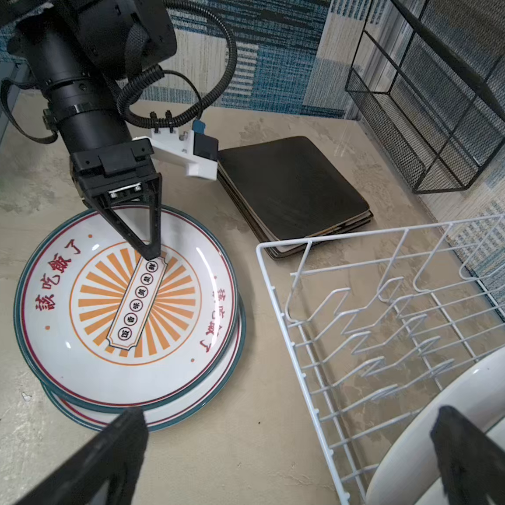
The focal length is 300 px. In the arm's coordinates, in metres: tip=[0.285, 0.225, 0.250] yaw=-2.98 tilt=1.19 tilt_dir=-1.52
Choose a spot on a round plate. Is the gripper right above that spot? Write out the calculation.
Round plate: pixel (115, 352)
Spot straight below the gripper: (215, 493)
Gap right in the image ≈ -0.118 m
Gap up in the image ≈ 0.106 m
Image right, in the arm's axes = (cos(yaw), sin(yaw)) = (cos(-2.98), sin(-2.98)) = (-0.987, -0.161)
Image up, in the arm's axes = (-sin(yaw), cos(yaw)) = (0.161, -0.987)
Move = gap right × image right + gap up × image up = -0.118 × (-0.987, -0.161) + 0.106 × (0.161, -0.987) = (0.134, -0.086) m
Target = tip + move = (0.285, 0.225) + (0.134, -0.086) = (0.419, 0.139) m
Length of the move = √(0.134² + (-0.086)²) = 0.159 m
Lined up (within 0.02 m)? 0.159 ≥ 0.02, so no
